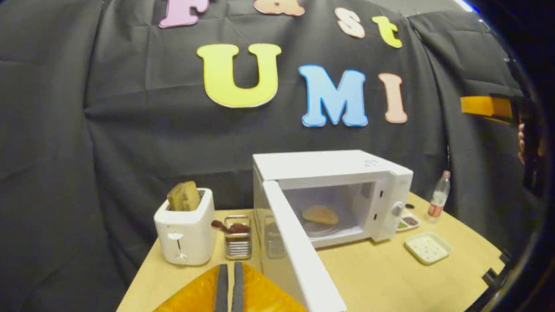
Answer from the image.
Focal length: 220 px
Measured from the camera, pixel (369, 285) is 16.0 in away.
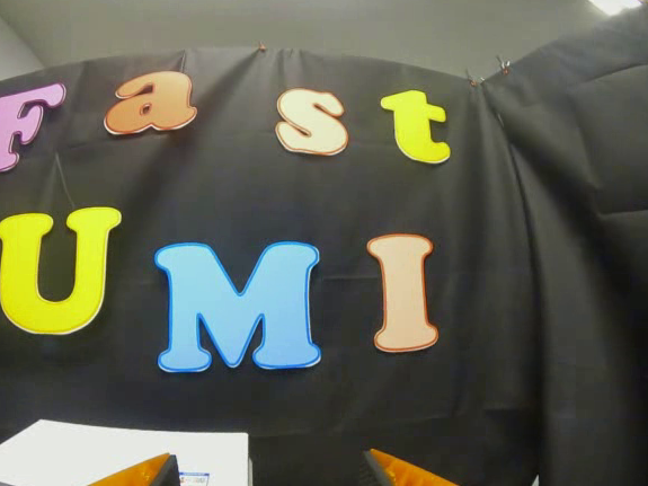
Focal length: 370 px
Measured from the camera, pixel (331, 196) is 32.8 in away.
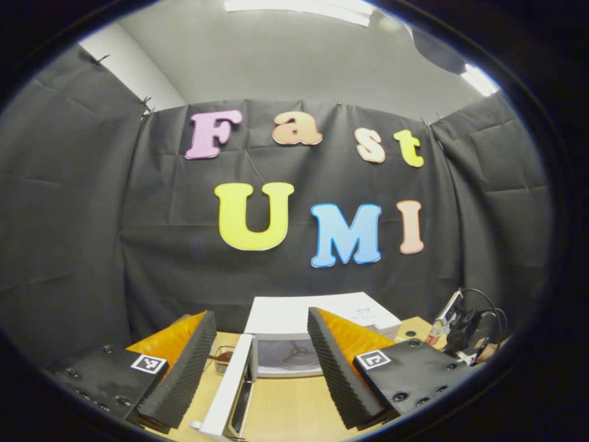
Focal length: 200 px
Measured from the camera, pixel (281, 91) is 78.4 in away.
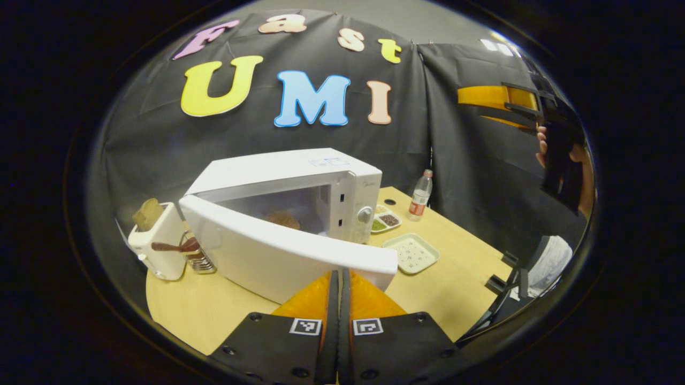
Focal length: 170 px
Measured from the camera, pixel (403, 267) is 16.5 in away.
